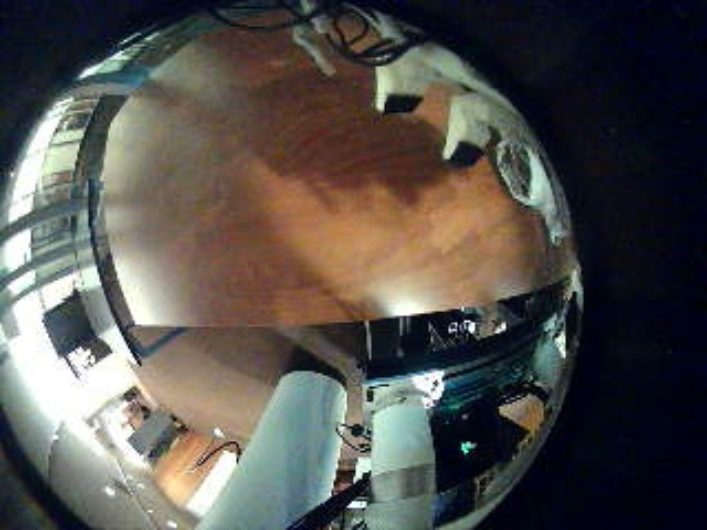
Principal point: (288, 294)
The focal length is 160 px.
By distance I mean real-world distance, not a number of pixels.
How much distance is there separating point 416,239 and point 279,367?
1.301m

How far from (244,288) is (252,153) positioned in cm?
12.7

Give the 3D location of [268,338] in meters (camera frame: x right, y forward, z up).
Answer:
(-0.138, 1.154, -0.324)

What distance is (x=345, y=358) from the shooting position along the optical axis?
101.7 centimetres

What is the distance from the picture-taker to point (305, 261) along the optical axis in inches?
5.31

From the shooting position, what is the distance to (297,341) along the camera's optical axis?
3.548 ft

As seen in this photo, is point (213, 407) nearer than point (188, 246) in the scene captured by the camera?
No

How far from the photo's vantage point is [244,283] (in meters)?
0.161

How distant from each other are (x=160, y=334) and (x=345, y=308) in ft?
7.470

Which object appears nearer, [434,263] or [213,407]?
[434,263]

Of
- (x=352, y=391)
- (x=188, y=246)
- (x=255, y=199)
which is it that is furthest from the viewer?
(x=352, y=391)

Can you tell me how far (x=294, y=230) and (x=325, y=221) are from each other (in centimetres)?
2.6

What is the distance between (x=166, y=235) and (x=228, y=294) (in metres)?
0.118

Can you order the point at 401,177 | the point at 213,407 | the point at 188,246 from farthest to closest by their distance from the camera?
the point at 213,407 → the point at 188,246 → the point at 401,177

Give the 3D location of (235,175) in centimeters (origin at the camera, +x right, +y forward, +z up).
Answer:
(-4.7, 12.5, 10.7)

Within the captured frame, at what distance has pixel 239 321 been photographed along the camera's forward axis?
0.594ft

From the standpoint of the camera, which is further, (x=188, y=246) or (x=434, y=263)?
(x=188, y=246)

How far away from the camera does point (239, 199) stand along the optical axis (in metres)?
0.133

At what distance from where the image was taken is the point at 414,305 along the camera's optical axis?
11.8cm

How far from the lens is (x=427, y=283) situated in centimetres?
10.9

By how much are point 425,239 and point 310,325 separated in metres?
0.937

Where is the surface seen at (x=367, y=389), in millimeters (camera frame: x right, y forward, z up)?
(120, 212, -145)

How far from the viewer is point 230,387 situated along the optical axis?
5.255 ft
